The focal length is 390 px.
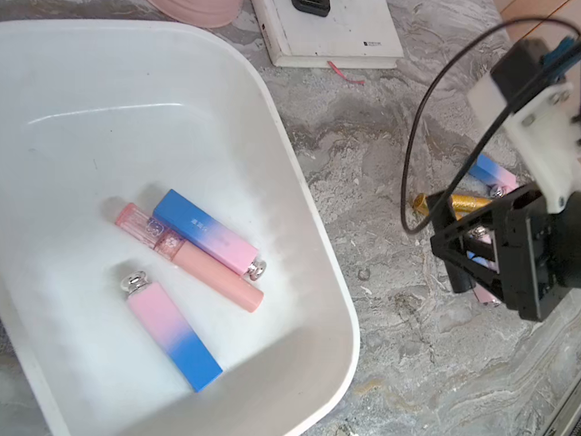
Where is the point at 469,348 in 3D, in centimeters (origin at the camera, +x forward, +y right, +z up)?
(36.4, 18.6, -12.8)

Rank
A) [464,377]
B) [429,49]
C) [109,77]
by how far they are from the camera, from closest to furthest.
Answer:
[109,77] → [464,377] → [429,49]

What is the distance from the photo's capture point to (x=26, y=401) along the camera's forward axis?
24.6 cm

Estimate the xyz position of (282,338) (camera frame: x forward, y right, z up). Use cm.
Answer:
(29.7, -0.4, -8.7)

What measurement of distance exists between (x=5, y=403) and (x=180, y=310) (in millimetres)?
95

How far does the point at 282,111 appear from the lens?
359mm

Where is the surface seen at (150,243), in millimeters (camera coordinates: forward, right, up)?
(280, -87, -18)

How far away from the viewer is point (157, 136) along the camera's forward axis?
31.0cm

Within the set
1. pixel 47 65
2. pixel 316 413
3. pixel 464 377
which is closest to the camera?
pixel 316 413

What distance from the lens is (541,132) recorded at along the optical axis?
203 mm

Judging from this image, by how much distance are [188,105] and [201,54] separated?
0.047 m

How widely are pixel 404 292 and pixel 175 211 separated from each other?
0.208 metres

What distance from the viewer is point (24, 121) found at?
0.923 feet

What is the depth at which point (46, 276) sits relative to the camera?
264 millimetres

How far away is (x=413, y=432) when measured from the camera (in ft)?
1.042

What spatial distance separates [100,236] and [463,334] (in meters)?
0.324

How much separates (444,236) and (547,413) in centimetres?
29.1

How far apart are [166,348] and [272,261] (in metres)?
0.094

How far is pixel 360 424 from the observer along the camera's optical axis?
11.94 inches

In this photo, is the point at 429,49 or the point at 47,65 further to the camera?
the point at 429,49

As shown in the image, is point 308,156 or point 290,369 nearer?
point 290,369

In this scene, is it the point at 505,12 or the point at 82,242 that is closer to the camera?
the point at 82,242

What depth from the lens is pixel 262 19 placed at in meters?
0.365
